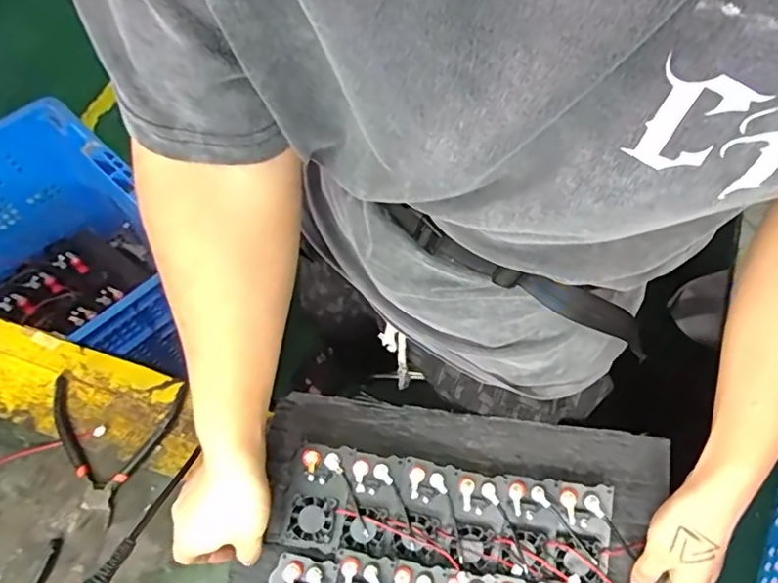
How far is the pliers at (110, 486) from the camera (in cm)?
55.7
